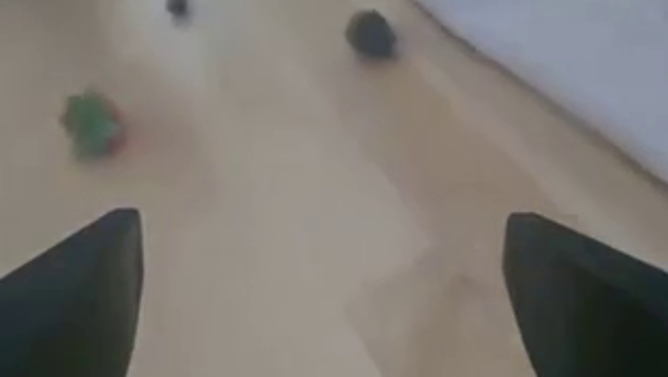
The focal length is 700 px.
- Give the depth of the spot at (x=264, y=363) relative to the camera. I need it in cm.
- 27.1 cm.
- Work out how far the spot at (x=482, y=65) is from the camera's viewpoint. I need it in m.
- 0.360 m.
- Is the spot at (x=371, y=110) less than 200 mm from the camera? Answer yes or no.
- No.
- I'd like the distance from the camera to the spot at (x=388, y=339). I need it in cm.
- 26.7 cm.
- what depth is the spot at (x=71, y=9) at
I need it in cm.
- 51.4 cm.
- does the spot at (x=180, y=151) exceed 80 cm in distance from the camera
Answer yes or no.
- No.
